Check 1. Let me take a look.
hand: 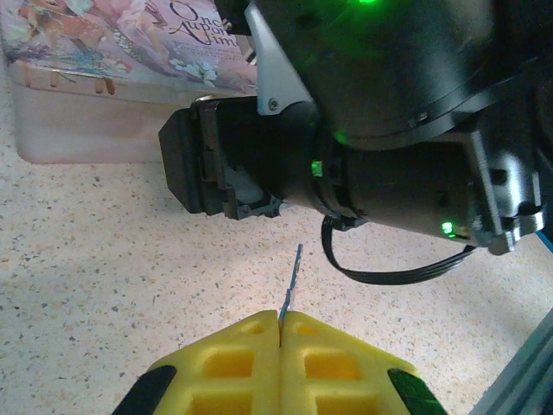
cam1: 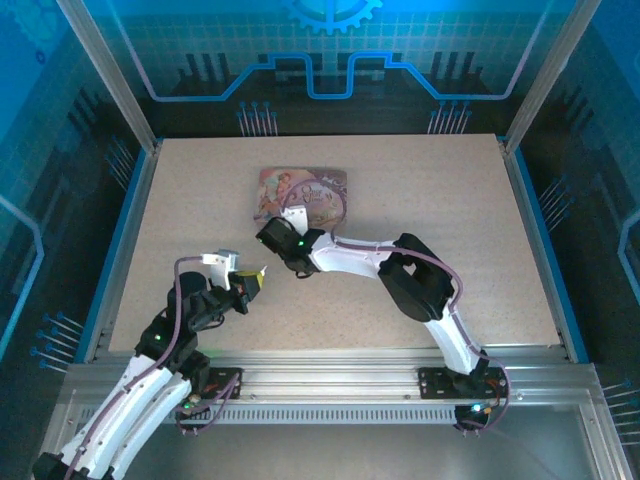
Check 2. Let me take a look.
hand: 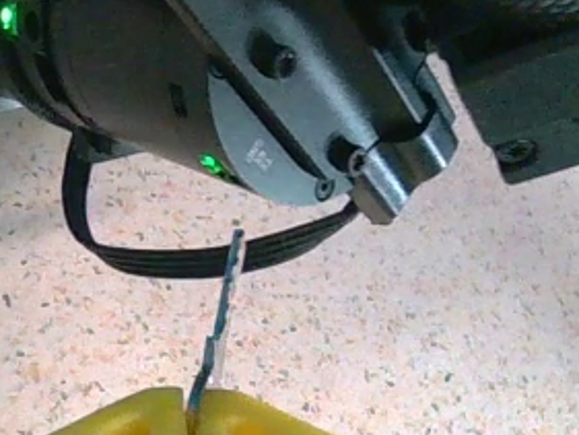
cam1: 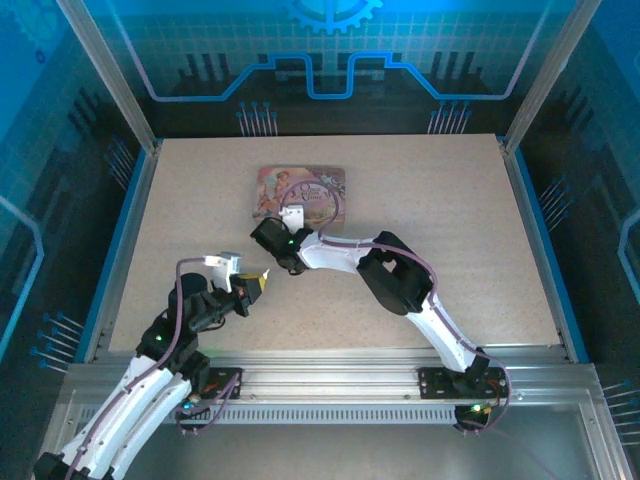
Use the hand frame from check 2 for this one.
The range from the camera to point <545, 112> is 0.11 metres.
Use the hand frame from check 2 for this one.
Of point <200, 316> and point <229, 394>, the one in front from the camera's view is point <229, 394>.
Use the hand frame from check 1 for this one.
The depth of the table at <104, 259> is 0.23 metres.
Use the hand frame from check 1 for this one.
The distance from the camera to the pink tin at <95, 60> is 0.21 metres.
